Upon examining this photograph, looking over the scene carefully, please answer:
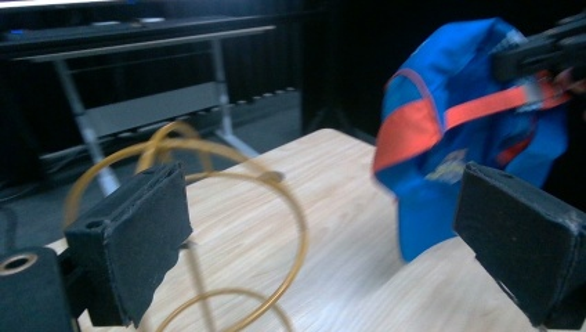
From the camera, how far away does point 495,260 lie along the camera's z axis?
0.264 feet

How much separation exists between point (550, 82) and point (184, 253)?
0.449 metres

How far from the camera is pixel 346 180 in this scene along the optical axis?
0.576 metres

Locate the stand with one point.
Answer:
[275,177]

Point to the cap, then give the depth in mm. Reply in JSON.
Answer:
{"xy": [427, 222], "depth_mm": 305}

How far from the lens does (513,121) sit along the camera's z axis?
254 mm

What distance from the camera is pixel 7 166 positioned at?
1404 mm

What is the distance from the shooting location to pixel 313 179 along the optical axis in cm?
58.3

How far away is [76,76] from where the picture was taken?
149.6 centimetres

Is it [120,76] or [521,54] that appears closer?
[521,54]

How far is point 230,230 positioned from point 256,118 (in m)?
1.889

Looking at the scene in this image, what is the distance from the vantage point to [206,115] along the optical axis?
230.5cm

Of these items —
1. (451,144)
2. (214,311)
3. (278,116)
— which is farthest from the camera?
(278,116)

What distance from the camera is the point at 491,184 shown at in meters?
0.080

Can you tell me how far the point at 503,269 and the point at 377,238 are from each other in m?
0.387

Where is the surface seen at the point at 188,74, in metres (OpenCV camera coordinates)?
(-0.682, -0.604, 1.954)

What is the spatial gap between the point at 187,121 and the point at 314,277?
2.063m

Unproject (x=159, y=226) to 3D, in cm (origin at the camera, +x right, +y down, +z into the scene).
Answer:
(-3.5, 1.6, 7.8)

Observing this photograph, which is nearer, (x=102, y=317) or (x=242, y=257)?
(x=102, y=317)
